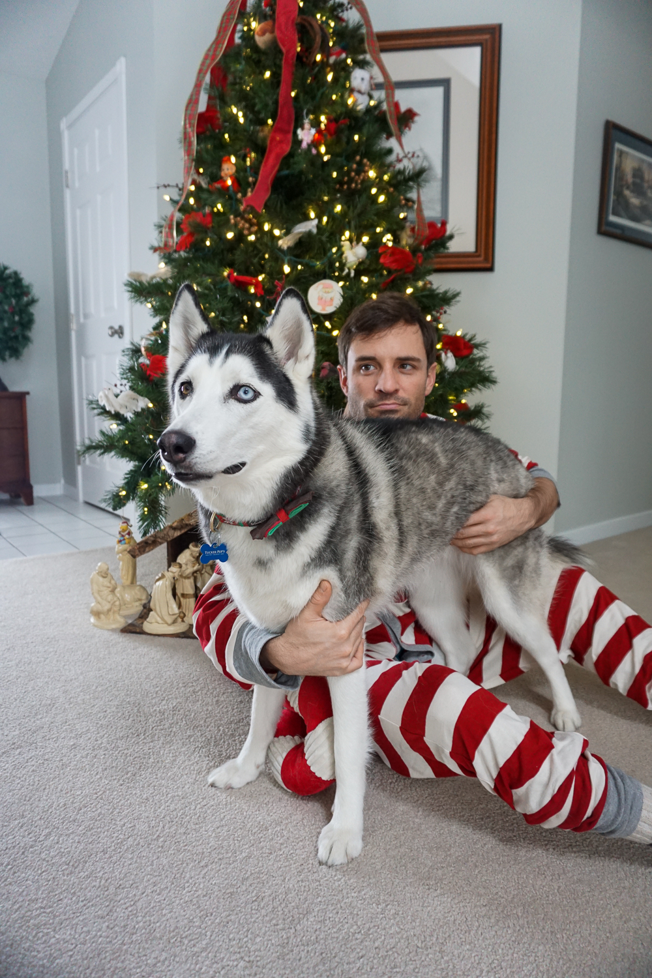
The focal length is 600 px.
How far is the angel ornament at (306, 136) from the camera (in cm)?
230.1
